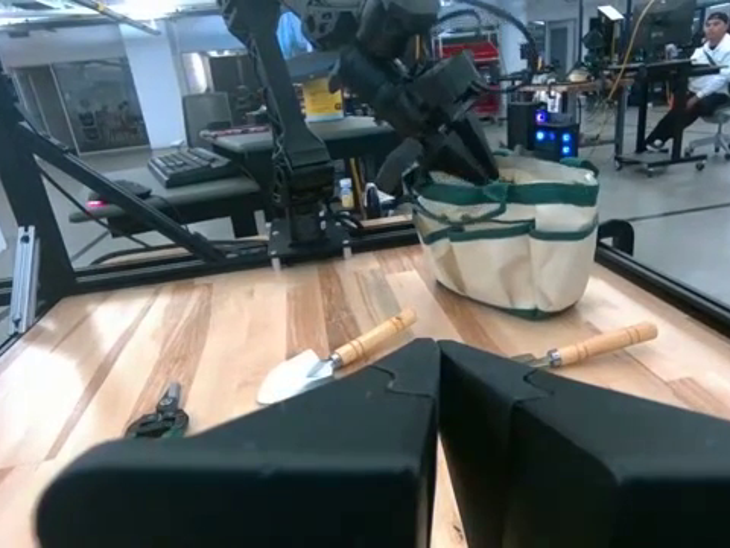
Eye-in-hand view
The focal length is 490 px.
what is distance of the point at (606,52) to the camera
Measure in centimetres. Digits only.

409.2

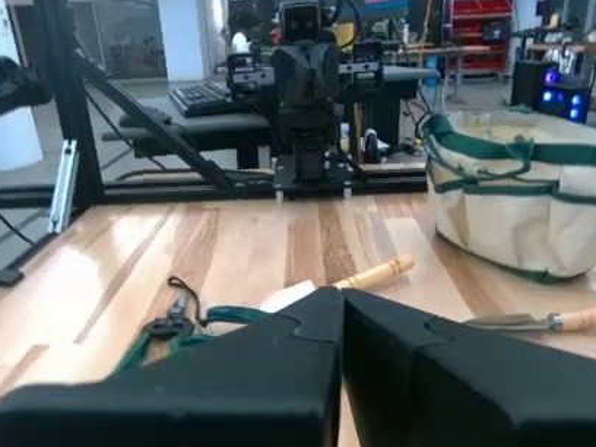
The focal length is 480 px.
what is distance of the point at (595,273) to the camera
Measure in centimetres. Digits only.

49.3

